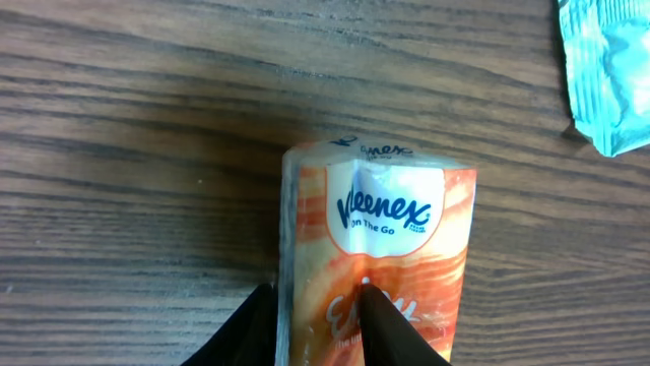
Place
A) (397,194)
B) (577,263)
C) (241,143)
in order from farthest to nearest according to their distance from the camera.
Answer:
(577,263), (241,143), (397,194)

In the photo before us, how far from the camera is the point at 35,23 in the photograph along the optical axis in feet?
0.275

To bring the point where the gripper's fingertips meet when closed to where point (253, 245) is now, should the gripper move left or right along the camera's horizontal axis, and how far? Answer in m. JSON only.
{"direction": "left", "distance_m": 0.021}

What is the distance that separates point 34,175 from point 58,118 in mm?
17

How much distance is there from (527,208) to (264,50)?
0.105 metres

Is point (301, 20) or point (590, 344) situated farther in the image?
point (590, 344)

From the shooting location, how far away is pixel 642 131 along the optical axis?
99mm

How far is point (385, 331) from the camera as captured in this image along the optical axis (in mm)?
67

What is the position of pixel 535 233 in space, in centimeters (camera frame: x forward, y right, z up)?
(12.0, 7.8, -1.9)

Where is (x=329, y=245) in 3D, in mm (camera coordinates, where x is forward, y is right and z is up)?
(77, 2, -15)

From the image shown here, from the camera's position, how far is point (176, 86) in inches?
3.62

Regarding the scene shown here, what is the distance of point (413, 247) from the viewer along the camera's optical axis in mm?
81

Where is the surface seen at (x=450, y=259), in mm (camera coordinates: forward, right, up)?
(83, 33, -20)

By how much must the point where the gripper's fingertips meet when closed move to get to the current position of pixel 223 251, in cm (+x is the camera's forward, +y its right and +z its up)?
(0.8, -3.0, 1.3)

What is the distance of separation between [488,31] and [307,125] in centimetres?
6.5

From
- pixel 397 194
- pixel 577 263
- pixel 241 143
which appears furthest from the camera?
pixel 577 263

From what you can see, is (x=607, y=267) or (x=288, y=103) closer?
(x=288, y=103)

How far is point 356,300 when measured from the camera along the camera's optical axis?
83 mm

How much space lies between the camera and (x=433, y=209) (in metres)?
0.079

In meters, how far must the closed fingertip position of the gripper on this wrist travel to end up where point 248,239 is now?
0.030

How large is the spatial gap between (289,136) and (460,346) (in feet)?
0.332

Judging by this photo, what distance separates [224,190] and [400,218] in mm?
52

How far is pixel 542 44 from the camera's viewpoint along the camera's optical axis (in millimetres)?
107

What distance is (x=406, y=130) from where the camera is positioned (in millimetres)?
105

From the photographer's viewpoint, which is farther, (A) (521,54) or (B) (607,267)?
(B) (607,267)

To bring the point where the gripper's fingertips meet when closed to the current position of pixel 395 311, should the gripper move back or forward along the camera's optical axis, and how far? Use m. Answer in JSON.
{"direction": "back", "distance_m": 0.020}

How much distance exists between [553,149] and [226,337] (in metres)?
0.119
